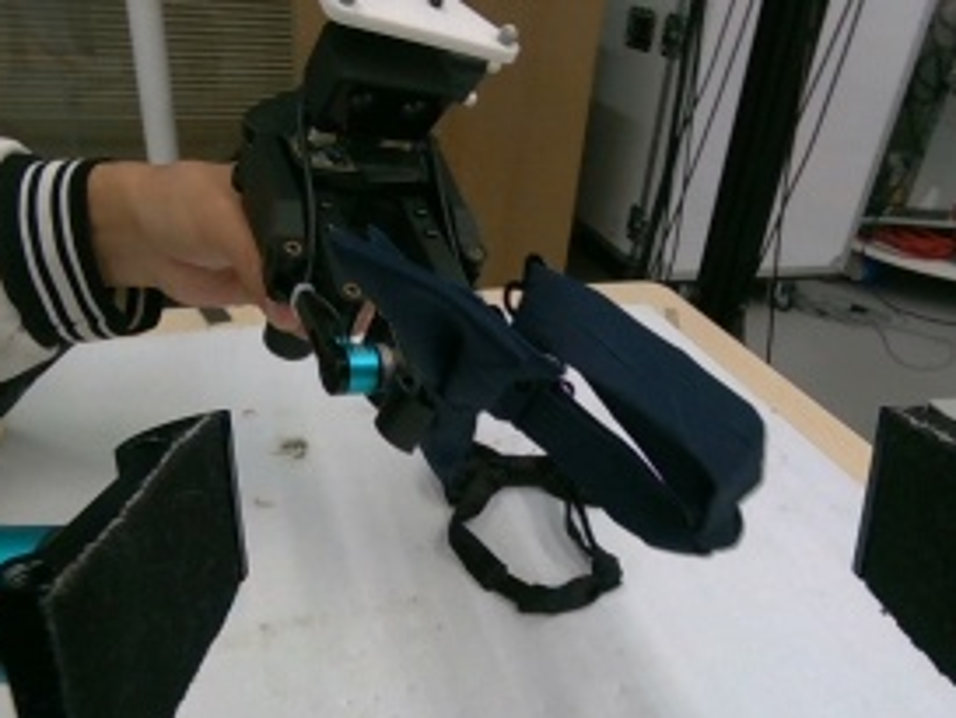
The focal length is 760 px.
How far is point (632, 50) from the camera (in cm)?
220.7
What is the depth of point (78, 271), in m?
0.33
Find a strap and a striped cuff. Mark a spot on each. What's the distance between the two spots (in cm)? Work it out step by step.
Strap: at (499, 471), depth ≈ 43.9 cm
Striped cuff: at (75, 309), depth ≈ 33.9 cm
Difference in the image plane ≈ 20.8 cm
Depth difference = 43.9 - 33.9 = 10.0 cm
Total distance = √(difference in the image plane² + depth difference²) = √(20.8² + 10.0²) = 23.1 cm
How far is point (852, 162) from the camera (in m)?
2.33
